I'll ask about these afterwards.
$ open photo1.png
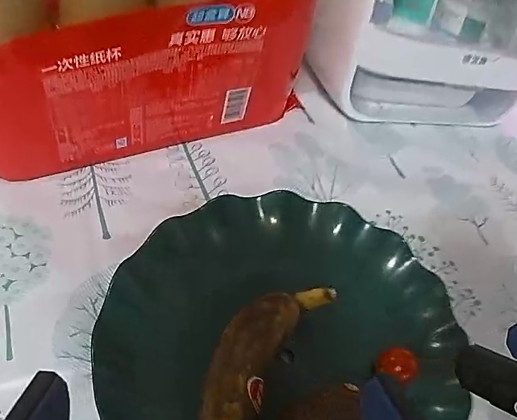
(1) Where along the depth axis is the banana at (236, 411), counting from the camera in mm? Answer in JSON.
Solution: {"estimate_mm": 221}
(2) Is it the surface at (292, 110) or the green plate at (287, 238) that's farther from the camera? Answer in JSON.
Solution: {"estimate": "surface at (292, 110)"}
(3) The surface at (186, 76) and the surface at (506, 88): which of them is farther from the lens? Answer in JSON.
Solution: {"estimate": "surface at (506, 88)"}
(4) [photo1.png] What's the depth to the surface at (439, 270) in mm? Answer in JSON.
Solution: {"estimate_mm": 356}
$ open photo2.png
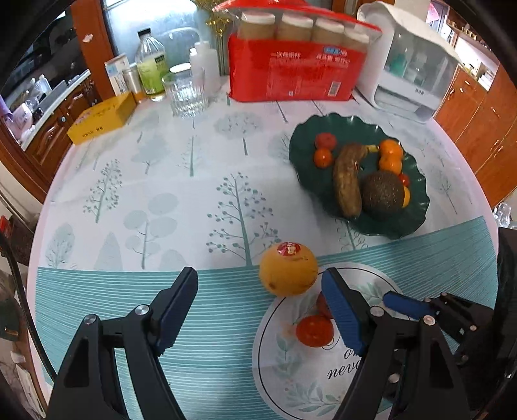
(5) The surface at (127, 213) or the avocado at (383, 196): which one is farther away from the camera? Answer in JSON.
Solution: {"estimate": "surface at (127, 213)"}
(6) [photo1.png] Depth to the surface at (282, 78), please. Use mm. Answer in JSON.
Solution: {"estimate_mm": 392}
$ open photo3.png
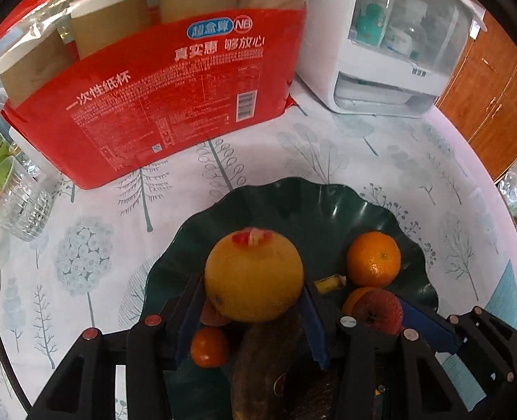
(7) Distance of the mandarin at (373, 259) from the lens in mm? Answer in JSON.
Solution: {"estimate_mm": 143}
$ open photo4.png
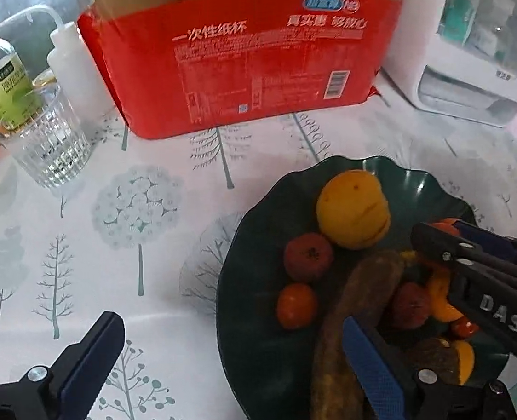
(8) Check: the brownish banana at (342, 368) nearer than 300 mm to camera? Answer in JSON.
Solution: {"estimate": true}
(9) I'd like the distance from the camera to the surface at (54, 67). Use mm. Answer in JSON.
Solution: {"estimate_mm": 228}
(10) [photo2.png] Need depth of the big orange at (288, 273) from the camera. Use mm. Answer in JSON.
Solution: {"estimate_mm": 160}
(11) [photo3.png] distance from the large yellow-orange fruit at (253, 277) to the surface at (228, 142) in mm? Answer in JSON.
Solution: {"estimate_mm": 183}
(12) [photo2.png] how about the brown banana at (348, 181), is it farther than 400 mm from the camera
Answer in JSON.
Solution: {"estimate": false}
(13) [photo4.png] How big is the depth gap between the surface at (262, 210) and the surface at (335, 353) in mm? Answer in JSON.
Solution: {"estimate_mm": 63}
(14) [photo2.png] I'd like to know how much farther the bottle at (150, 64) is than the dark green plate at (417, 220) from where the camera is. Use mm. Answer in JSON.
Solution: {"estimate_mm": 78}
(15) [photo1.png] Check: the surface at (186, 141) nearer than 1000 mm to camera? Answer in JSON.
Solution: {"estimate": true}
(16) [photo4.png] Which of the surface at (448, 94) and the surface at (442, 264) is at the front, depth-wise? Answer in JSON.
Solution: {"estimate": "surface at (442, 264)"}
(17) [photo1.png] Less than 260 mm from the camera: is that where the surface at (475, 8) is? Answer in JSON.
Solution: {"estimate": false}
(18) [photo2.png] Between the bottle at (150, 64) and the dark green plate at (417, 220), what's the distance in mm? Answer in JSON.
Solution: {"estimate_mm": 585}
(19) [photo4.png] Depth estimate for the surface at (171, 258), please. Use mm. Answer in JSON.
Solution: {"estimate_mm": 207}
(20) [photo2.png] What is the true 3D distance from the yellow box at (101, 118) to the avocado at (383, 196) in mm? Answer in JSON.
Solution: {"estimate_mm": 550}
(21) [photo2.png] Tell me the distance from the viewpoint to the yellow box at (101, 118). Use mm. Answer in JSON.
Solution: {"estimate_mm": 301}
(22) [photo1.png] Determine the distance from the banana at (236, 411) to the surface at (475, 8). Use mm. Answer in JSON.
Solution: {"estimate_mm": 408}
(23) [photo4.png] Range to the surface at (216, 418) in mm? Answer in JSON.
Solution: {"estimate_mm": 147}
